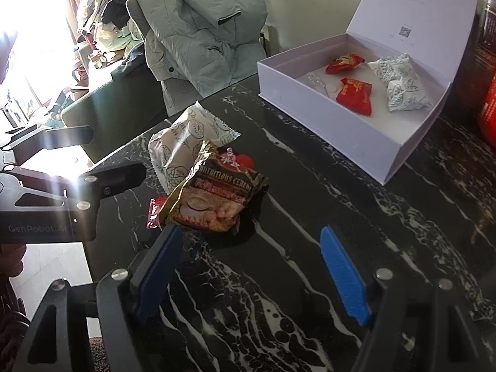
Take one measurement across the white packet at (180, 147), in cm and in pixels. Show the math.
True size ≈ 9.6 cm
Edges: (155, 169), (216, 118)
Size in the image = √((216 - 155)² + (169 - 118)²) = 80 px
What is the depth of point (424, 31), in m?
0.26
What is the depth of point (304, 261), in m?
0.19
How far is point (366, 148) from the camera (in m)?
0.22
